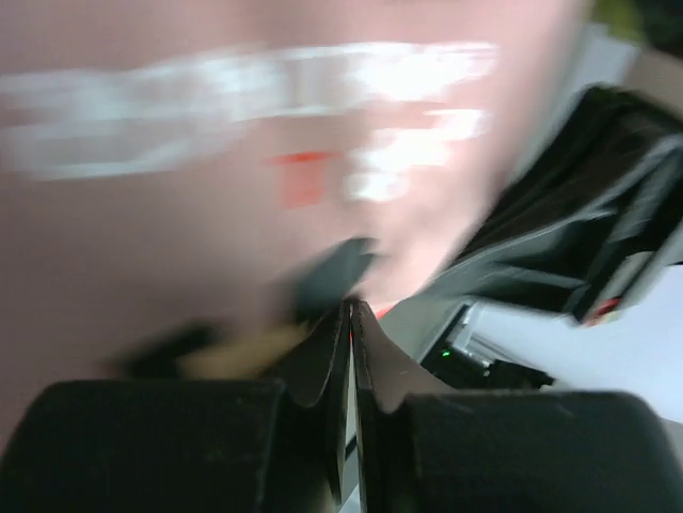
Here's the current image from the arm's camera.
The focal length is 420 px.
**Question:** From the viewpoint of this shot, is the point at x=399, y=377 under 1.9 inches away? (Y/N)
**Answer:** N

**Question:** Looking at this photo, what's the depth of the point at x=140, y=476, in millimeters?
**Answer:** Looking through the camera, the point at x=140, y=476 is about 30 millimeters away.

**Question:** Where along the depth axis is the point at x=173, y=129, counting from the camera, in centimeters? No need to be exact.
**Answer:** From the lens, the point at x=173, y=129 is about 8 centimeters away.

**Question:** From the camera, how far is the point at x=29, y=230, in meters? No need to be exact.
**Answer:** The point at x=29, y=230 sits 0.07 meters from the camera.

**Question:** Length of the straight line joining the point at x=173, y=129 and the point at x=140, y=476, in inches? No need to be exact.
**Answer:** distance from the point at x=173, y=129 to the point at x=140, y=476 is roughly 3 inches

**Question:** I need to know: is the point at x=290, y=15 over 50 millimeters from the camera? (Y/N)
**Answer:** Y

